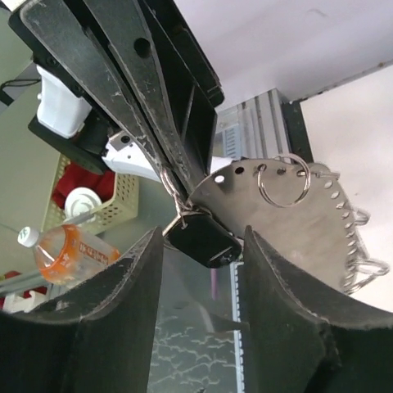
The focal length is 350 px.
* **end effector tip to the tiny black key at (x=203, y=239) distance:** 0.005 meters
